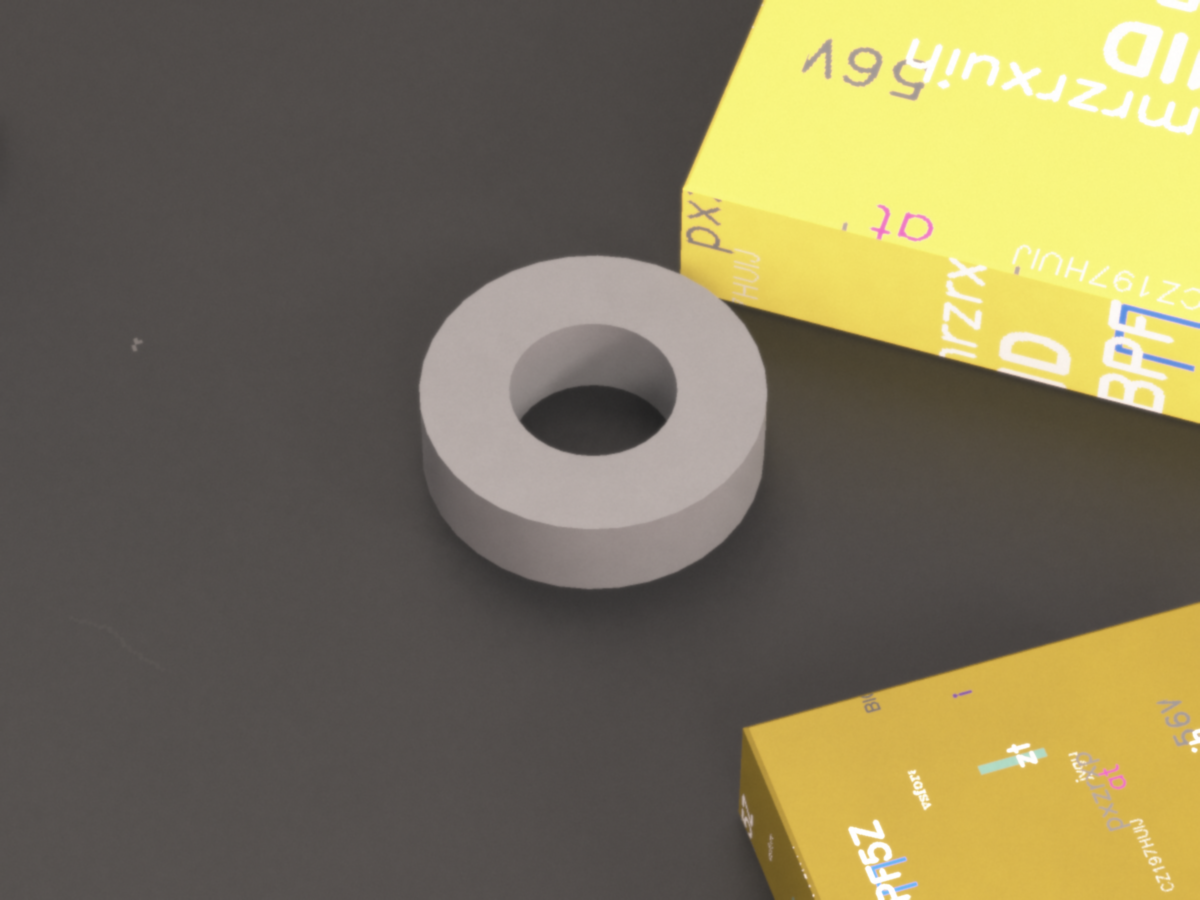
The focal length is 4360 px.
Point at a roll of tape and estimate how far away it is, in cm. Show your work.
Location: (583, 497)
Edges: (422, 430), (765, 414)
Size in the image = sqrt((765 - 422)^2 + (430 - 414)^2) = 343 px
Physical size: about 6.5 cm
Distance from the camera = focal length * physical size / size in the image = 4360 * 6.5 / 343 = 82.6 cm
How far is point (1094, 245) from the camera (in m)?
0.834
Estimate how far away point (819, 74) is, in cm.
86.1
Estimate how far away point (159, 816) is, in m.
0.793
